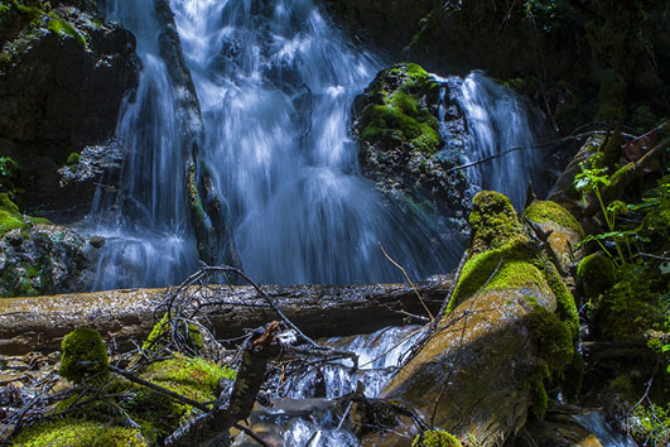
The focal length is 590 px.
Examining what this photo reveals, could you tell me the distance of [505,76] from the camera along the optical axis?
37.9ft

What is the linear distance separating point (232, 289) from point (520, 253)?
7.49 ft

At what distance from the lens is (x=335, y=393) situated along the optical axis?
12.5 ft

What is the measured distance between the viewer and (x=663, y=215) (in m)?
4.28

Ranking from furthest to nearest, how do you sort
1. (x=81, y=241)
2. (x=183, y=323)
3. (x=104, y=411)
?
1. (x=81, y=241)
2. (x=183, y=323)
3. (x=104, y=411)

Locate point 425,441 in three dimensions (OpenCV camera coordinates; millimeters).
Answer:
(345, 831, 2258)

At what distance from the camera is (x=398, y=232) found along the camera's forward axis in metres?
8.59

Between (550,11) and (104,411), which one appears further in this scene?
(550,11)

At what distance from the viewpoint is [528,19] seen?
10.9m

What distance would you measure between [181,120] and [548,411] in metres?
7.25

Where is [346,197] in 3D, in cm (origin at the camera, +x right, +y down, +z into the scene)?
(17, -40, 906)

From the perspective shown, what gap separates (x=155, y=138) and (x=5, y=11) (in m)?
2.59

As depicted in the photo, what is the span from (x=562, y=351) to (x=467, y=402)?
84 centimetres

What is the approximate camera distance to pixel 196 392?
2.59m

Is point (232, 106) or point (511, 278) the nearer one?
point (511, 278)

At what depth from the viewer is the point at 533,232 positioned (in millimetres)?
4554

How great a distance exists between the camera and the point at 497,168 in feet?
32.3

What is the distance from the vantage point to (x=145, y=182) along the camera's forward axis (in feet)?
28.8

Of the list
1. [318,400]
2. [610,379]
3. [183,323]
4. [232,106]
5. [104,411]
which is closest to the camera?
[104,411]

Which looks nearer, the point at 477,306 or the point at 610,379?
the point at 477,306

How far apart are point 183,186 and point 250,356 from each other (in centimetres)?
741

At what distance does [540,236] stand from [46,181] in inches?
277

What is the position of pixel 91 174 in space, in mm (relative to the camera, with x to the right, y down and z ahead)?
(-3616, -722, 8595)
